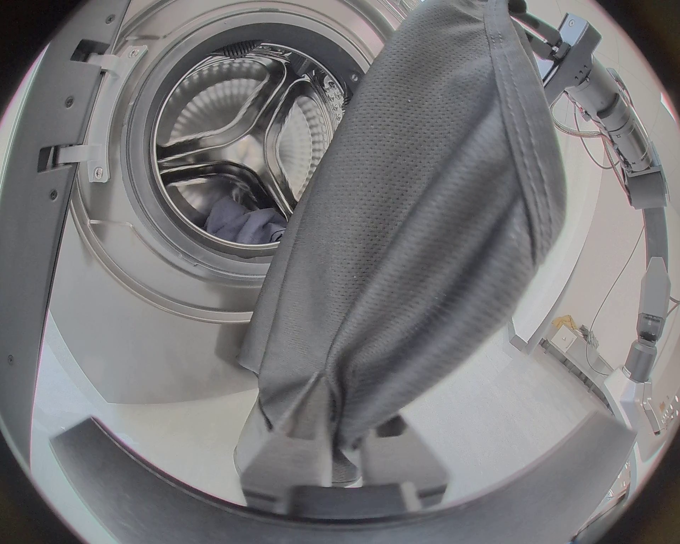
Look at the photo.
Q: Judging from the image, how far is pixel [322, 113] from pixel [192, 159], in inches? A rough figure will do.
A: Roughly 14 in.
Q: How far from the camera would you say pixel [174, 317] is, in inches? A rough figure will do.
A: 7 in, roughly.
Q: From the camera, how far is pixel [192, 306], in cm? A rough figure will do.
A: 20 cm or so.
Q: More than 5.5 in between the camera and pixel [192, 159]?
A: Yes
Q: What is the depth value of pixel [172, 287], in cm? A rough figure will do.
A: I'd estimate 17 cm.
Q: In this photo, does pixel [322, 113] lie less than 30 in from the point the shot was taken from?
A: Yes
